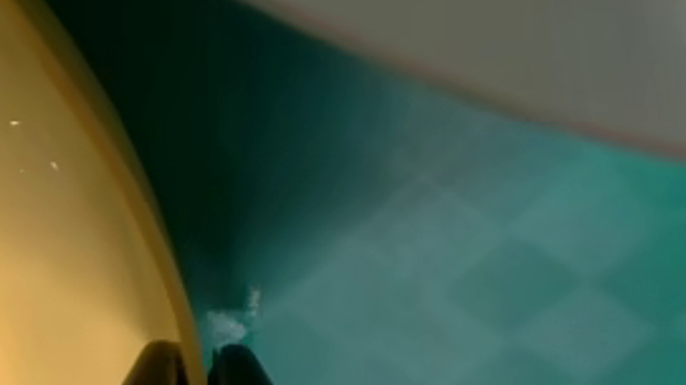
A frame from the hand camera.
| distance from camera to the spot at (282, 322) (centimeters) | 11 |
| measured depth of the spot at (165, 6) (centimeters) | 8 |
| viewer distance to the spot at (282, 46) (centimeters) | 9 |
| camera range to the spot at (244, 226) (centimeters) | 10 |
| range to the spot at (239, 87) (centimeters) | 9 |
